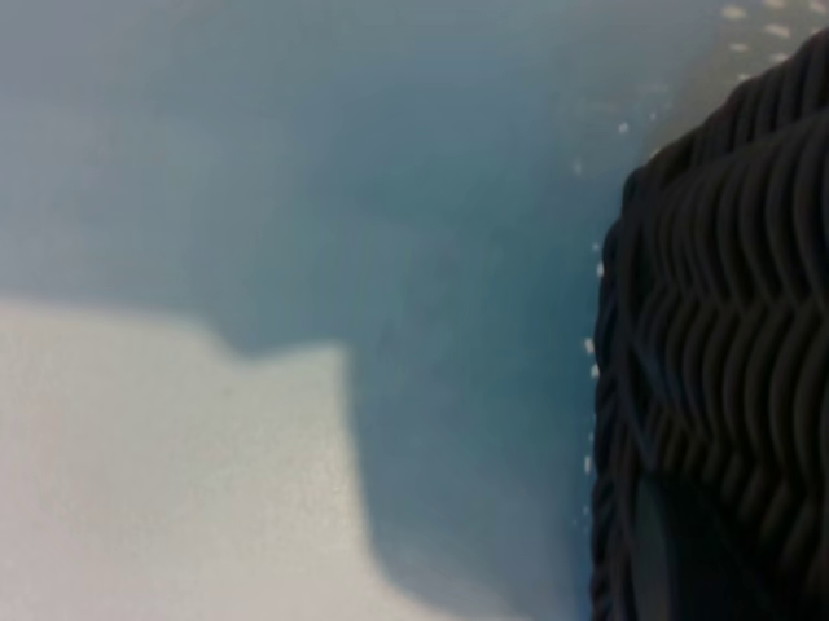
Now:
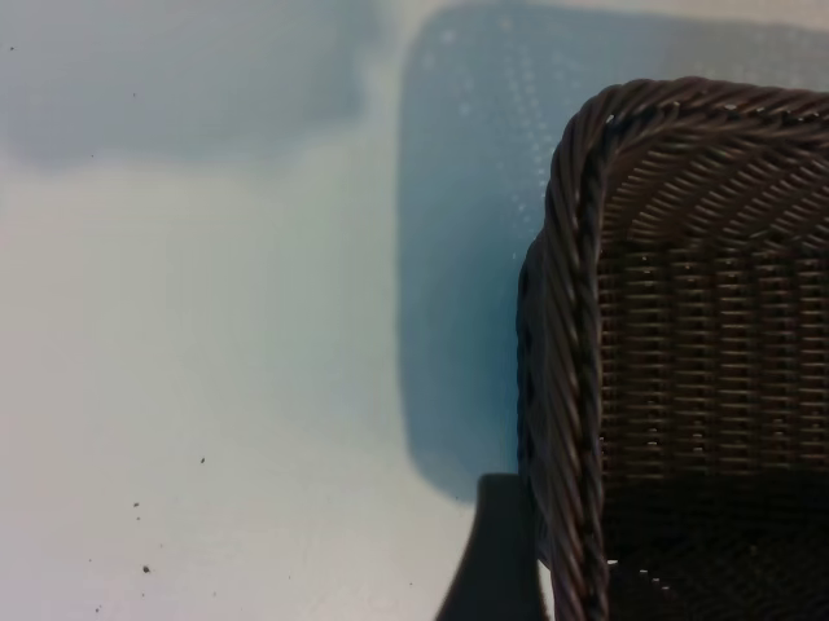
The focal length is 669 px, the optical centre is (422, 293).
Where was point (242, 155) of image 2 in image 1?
out of view
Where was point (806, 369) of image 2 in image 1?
out of view
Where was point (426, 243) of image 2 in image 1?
[467, 131]
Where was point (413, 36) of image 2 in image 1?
out of view
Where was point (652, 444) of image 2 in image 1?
out of view
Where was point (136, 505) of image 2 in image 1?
out of view
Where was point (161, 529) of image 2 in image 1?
out of view
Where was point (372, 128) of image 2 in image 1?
out of view
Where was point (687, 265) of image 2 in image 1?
out of view
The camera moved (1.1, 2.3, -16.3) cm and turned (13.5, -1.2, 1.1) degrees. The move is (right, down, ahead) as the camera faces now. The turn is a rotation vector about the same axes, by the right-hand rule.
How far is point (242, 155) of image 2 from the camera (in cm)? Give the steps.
In image 1: out of view, so can't triangulate
Depth ≈ 30.4 cm
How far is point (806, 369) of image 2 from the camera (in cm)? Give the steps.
In image 1: out of view, so can't triangulate
Depth ≈ 33.0 cm
